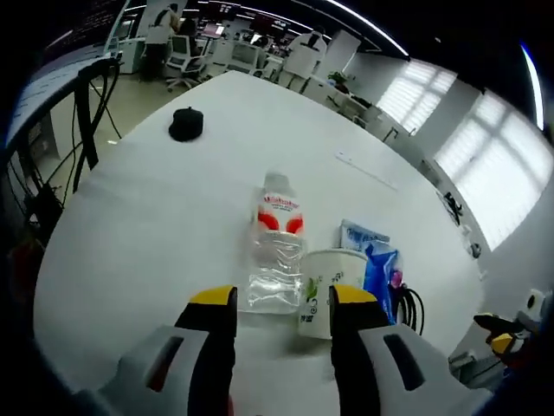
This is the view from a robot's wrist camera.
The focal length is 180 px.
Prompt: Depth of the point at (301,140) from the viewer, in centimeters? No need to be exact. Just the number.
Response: 44

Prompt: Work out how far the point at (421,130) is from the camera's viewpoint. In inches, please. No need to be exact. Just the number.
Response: 96

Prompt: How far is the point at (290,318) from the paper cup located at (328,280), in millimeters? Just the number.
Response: 64

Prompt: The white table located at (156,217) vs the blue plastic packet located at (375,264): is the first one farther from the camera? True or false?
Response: false

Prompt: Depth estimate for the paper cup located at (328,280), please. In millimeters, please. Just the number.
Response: 148

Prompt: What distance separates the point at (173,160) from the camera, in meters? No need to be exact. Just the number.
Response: 0.23

